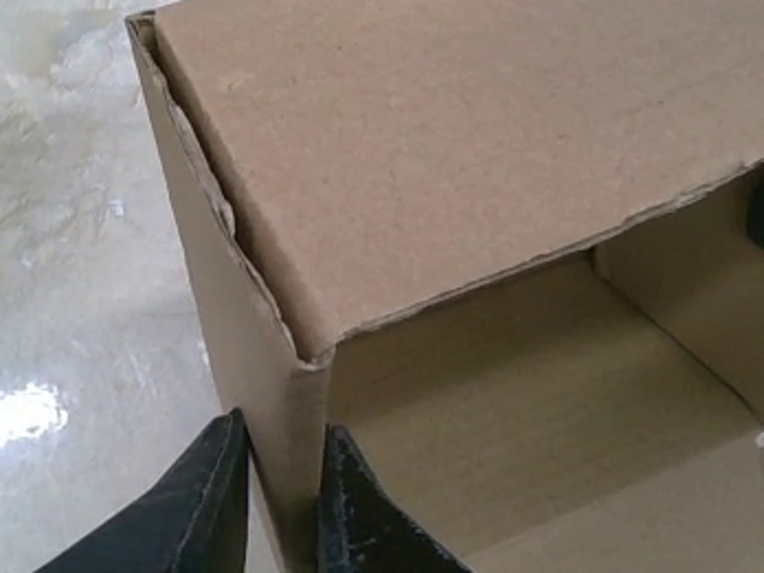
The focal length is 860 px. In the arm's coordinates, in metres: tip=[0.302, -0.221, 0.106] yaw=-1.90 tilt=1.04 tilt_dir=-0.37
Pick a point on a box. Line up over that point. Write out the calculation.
Box: at (464, 152)
Spot straight below the gripper: (283, 444)
Gap right in the image ≈ 0.019 m
Gap up in the image ≈ 0.032 m
Image right, in the arm's axes = (cos(yaw), sin(yaw)) = (cos(-1.90), sin(-1.90)) = (-0.323, -0.946)
Image up, in the arm's axes = (-sin(yaw), cos(yaw)) = (0.946, -0.323)
Move = gap right × image right + gap up × image up = 0.019 × (-0.323, -0.946) + 0.032 × (0.946, -0.323) = (0.024, -0.028) m
Goal = tip + move = (0.302, -0.221) + (0.024, -0.028) = (0.326, -0.249) m
Distance to move = √(0.024² + (-0.028)²) = 0.037 m
Lined up to begin with (within 0.02 m)? 0.037 ≥ 0.02, so no
